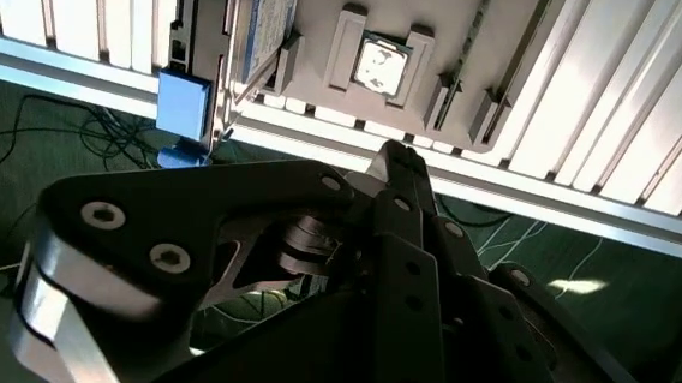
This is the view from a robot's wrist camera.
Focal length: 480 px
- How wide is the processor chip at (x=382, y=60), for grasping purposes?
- approx. 32 mm
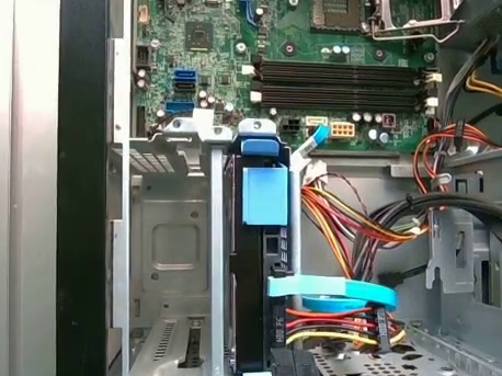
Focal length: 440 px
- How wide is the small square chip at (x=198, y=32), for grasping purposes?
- approx. 21 mm
